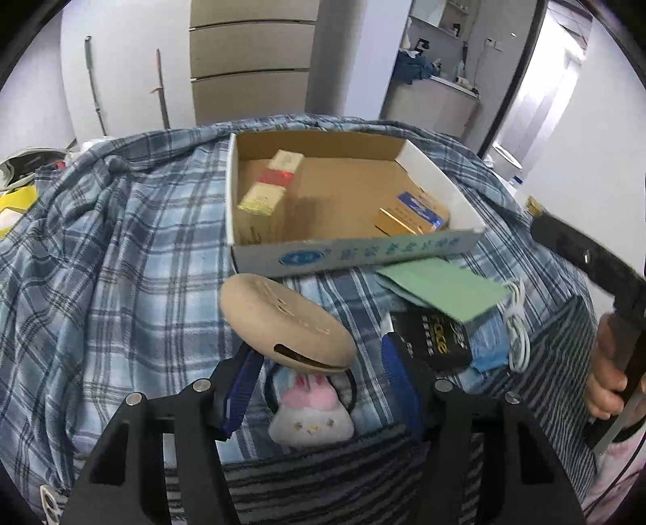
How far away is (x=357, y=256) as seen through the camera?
187mm

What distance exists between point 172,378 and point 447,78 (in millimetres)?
2264

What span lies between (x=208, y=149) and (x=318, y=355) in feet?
1.060

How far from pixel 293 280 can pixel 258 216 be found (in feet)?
0.192

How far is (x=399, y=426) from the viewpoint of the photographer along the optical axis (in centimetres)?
13.0

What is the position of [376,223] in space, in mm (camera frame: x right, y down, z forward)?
(53, -48, 235)

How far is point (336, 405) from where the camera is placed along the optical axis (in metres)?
0.123

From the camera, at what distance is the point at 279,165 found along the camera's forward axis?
0.180m

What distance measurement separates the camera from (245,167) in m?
0.265

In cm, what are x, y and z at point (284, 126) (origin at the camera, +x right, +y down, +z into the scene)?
(-5.9, -22.3, 32.8)

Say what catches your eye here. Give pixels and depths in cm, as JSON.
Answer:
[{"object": "plaid cloth", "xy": [121, 263], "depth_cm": 15.1}]

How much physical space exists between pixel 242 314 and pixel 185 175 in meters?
0.249

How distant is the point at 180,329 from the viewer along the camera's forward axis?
0.152 meters

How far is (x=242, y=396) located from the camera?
0.079m

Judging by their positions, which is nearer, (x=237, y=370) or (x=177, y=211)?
(x=237, y=370)

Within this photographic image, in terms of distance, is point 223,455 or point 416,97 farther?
point 416,97

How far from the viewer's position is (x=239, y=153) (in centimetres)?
26.2

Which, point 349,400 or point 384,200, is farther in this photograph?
point 384,200
